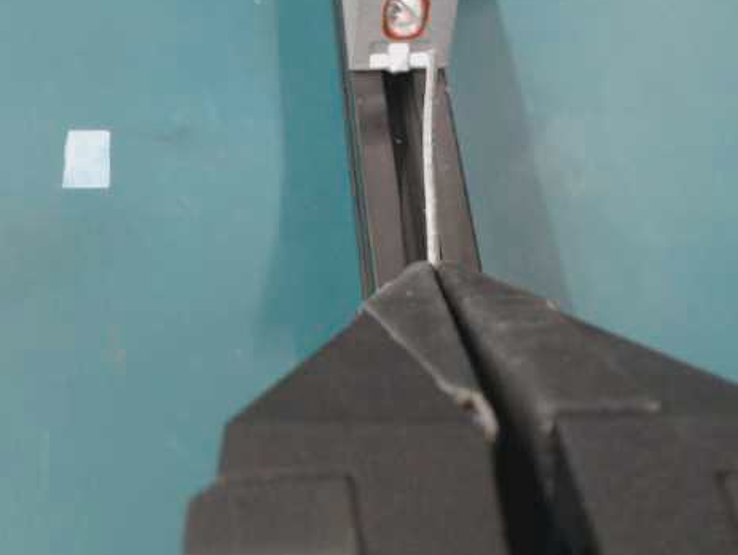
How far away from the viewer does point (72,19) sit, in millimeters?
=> Looks like 269 mm.
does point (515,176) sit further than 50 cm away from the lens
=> No.
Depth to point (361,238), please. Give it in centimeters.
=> 20.0 cm.
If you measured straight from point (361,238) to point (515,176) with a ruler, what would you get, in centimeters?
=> Close to 6.3 cm.
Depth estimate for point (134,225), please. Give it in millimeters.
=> Point (134,225) sits about 232 mm away.
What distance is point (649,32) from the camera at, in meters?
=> 0.281 m or so.
